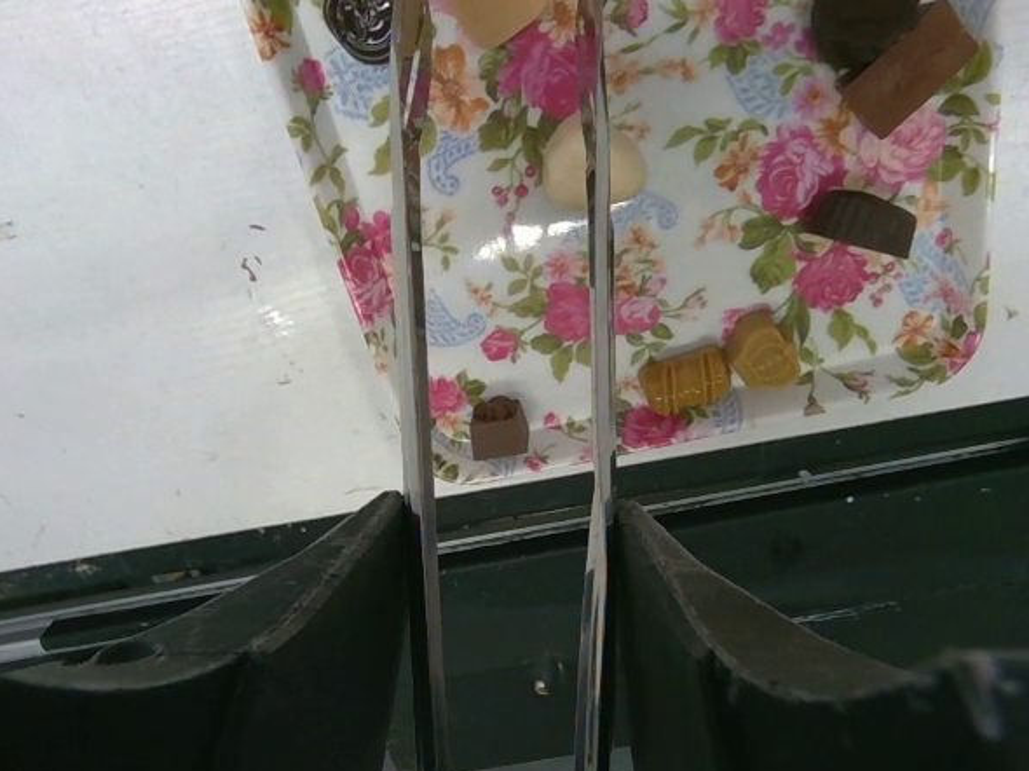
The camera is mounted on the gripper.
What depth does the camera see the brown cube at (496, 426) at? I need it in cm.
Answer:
27.6
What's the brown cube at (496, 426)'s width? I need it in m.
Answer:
0.020
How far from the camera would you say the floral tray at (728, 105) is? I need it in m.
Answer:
0.240
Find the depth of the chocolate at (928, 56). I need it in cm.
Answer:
22.0
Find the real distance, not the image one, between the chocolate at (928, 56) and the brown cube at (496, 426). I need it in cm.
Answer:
17.9
